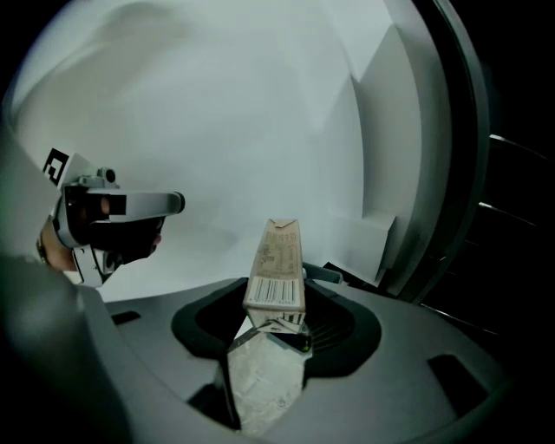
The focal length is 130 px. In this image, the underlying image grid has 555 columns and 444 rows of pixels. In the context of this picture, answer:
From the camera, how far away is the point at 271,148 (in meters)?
0.322

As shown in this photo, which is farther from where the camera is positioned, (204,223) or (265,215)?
(265,215)

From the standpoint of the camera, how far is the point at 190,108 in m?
0.189

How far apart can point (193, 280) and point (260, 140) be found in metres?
0.393

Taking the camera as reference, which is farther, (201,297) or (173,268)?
(173,268)

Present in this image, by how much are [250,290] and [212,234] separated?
0.817ft

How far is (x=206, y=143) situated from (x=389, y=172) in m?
0.530

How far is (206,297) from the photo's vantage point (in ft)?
0.195

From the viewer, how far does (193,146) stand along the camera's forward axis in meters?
0.220

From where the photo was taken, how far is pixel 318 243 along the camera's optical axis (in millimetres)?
554

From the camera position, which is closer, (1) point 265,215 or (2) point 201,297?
(2) point 201,297

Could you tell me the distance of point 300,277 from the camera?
3.55 inches

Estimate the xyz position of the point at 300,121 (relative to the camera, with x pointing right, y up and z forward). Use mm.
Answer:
(72, 299, 348)

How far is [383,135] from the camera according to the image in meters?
0.299

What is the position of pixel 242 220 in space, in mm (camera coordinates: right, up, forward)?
(-89, -5, 328)

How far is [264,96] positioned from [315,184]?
0.317 m

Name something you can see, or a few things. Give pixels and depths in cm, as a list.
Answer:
- beige drink carton (278, 265): 9.9 cm

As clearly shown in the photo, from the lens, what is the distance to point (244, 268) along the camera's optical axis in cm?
36.4
